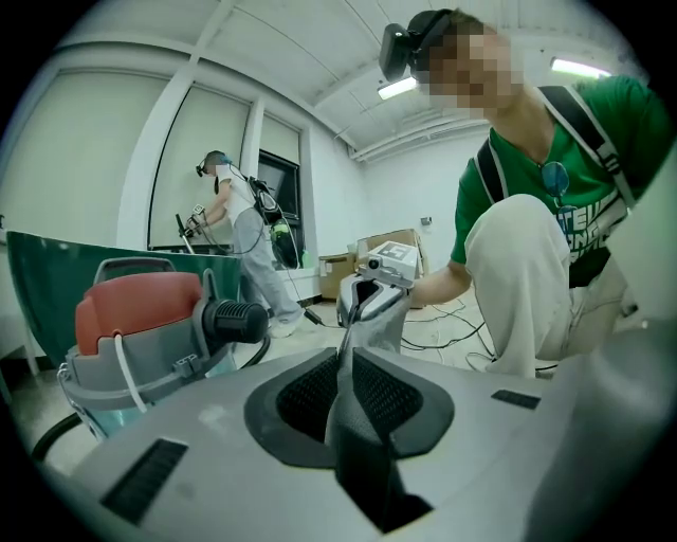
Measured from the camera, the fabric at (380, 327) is 0.17 m away.
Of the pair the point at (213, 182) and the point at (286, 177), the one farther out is the point at (286, 177).
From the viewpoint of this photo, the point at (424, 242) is 2.57 m away.
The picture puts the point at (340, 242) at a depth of 2.34 m.
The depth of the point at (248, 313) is 0.17 m.
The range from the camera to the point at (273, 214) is 1.14 m.
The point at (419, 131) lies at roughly 2.04 m from the camera.
